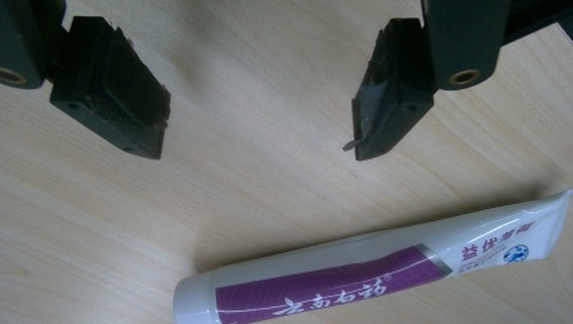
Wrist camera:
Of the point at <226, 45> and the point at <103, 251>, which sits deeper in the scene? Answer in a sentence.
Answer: The point at <103, 251> is the more distant one.
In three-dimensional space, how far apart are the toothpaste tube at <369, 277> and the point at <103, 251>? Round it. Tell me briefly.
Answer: Around 15 centimeters.
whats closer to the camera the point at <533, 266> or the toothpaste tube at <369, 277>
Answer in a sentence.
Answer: The toothpaste tube at <369, 277> sits closer.
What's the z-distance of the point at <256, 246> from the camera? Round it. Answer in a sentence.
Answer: The camera is 17 centimeters from the point at <256, 246>.
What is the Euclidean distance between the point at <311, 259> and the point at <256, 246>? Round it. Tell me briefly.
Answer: Around 4 centimeters.
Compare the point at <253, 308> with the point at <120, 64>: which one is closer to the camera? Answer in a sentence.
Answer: I'd say the point at <120, 64>.
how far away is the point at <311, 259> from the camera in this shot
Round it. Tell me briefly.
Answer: Somewhere near 15 centimeters.
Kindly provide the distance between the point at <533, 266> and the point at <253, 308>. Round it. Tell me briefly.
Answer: About 17 centimeters apart.
